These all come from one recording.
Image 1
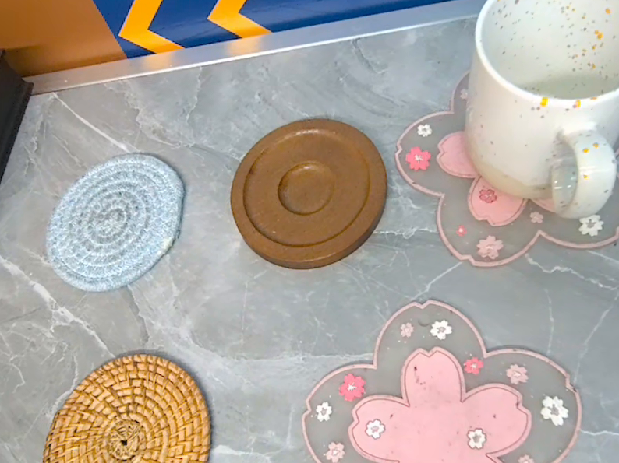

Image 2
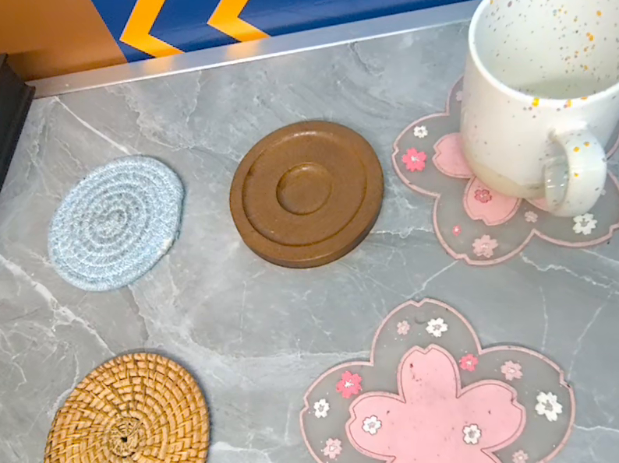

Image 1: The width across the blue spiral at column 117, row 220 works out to 10.9 cm.
